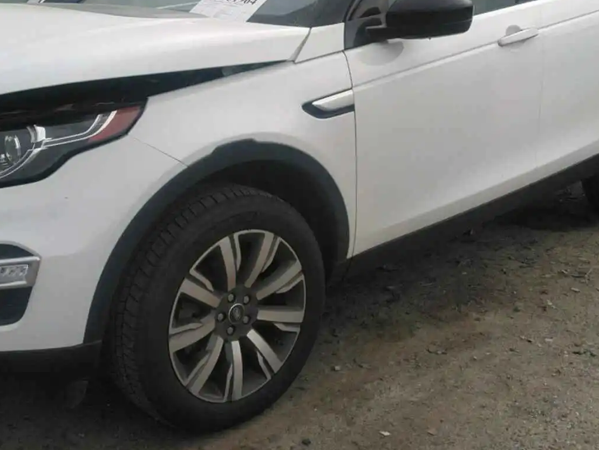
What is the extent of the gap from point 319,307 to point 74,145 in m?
1.06

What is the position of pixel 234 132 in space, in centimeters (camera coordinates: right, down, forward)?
(-20, -28, 254)

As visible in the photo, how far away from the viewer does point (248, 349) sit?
2746 mm

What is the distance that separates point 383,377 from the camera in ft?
10.4

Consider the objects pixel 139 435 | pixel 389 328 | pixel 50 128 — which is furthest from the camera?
pixel 389 328

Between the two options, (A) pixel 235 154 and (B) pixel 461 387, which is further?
(B) pixel 461 387

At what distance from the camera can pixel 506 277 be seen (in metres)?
4.06

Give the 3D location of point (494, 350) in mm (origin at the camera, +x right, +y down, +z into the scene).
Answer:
(736, 471, 3363)

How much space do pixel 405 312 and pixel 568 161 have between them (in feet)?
3.41

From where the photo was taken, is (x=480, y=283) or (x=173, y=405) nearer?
(x=173, y=405)

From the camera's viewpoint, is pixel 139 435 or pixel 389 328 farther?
pixel 389 328

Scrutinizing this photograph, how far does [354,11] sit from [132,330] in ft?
4.33

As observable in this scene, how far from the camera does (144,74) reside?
7.80 ft

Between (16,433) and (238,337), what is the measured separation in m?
0.82

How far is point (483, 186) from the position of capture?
3.49m

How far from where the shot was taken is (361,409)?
9.68 ft

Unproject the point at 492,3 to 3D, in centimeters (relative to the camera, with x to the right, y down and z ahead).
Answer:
(77, -89, 345)

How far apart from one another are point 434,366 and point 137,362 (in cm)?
124

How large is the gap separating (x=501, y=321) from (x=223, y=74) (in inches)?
67.0

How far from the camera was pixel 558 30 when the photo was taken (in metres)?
3.71

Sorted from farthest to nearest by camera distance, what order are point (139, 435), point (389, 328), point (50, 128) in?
1. point (389, 328)
2. point (139, 435)
3. point (50, 128)

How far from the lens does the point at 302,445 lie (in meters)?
2.74

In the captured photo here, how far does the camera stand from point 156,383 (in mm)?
2500
